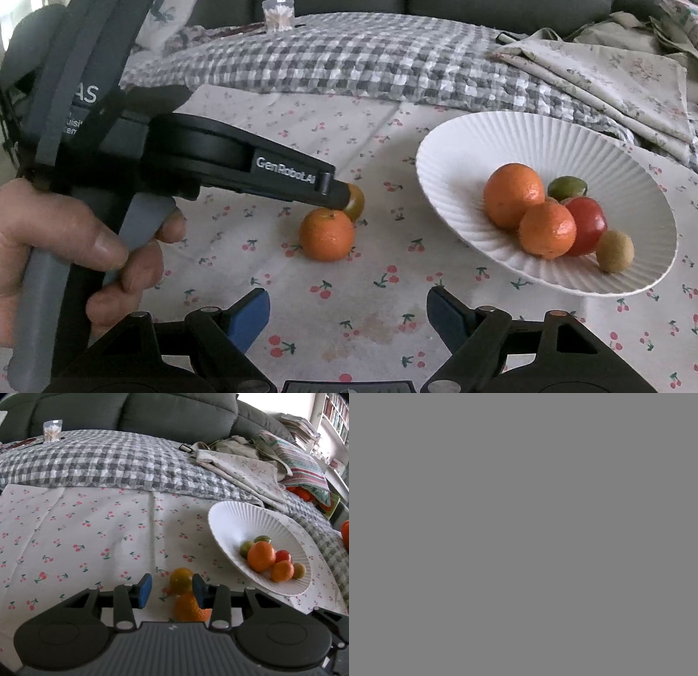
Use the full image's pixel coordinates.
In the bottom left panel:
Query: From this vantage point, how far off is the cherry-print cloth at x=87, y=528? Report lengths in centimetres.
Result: About 22.1 cm.
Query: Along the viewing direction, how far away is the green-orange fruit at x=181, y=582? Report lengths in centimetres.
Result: About 16.6 cm.
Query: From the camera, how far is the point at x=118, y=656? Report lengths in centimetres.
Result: About 4.2 cm.
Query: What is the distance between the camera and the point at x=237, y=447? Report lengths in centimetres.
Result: About 58.3 cm.
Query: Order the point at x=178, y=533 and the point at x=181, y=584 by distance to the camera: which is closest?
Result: The point at x=181, y=584.
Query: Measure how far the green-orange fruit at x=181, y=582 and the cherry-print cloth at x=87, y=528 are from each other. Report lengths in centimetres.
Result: About 16.0 cm.
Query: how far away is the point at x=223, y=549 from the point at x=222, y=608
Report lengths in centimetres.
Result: About 12.7 cm.
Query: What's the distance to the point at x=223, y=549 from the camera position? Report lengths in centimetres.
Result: About 19.2 cm.
